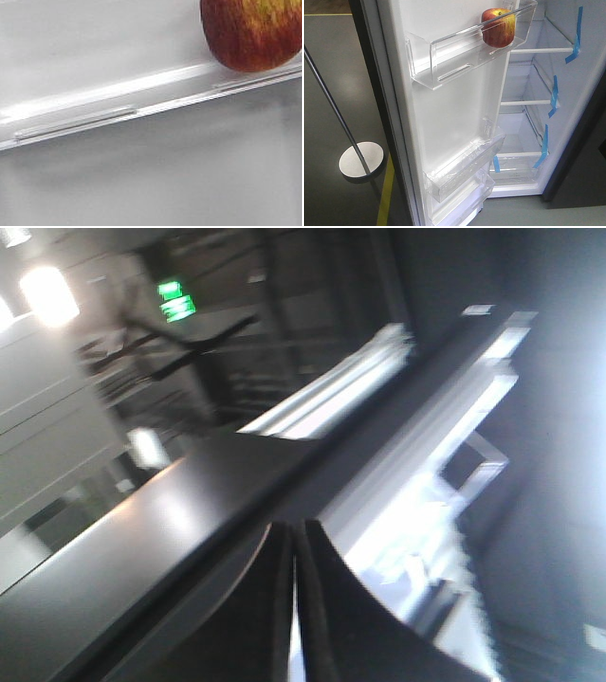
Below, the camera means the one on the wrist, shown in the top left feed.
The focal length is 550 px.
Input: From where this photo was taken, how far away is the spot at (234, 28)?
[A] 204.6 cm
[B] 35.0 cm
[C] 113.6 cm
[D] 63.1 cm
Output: B
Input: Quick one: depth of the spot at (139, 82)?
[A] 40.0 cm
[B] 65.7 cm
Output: A
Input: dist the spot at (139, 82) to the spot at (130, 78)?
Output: 0.7 cm
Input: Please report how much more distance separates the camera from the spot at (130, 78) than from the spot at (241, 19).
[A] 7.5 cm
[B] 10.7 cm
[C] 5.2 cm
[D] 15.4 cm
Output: C
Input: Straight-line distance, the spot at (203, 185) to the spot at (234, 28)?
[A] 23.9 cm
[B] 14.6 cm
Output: B
